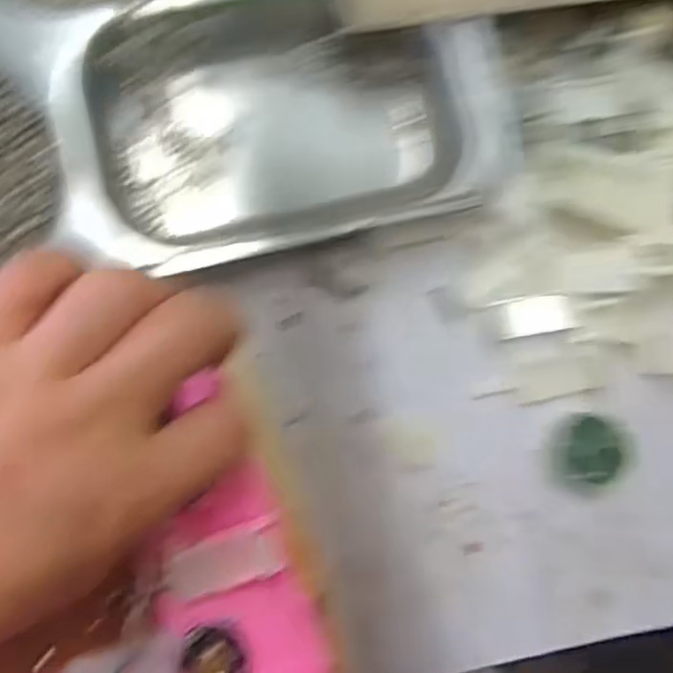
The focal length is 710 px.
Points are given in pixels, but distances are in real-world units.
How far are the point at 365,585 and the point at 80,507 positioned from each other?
172 millimetres

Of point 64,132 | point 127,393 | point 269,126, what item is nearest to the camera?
point 127,393

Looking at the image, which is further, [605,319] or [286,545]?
[605,319]

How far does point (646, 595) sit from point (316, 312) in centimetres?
19.4

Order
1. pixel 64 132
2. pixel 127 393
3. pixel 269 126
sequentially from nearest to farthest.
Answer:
pixel 127 393 → pixel 64 132 → pixel 269 126

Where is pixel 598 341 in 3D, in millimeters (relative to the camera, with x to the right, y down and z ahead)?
(115, 2, 338)

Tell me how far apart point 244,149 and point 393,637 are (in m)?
0.226

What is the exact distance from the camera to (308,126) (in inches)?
12.70

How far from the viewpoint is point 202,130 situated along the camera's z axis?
0.309 m

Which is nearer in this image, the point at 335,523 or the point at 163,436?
the point at 163,436

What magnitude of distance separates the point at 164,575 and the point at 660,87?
0.959ft

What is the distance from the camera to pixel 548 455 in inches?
13.33

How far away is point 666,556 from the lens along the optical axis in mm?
342

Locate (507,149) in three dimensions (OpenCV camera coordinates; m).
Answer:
(0.069, -0.077, 0.304)

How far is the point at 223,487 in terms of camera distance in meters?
0.275

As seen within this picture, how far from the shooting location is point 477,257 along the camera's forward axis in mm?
331

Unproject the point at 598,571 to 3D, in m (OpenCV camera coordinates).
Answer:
(0.114, 0.105, 0.339)

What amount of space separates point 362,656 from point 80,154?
244 mm

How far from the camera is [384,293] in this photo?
12.87 inches

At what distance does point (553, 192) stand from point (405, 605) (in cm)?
19.3

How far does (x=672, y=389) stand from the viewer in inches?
13.57

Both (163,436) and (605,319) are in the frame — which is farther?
(605,319)

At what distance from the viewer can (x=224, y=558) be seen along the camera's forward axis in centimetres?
27.3
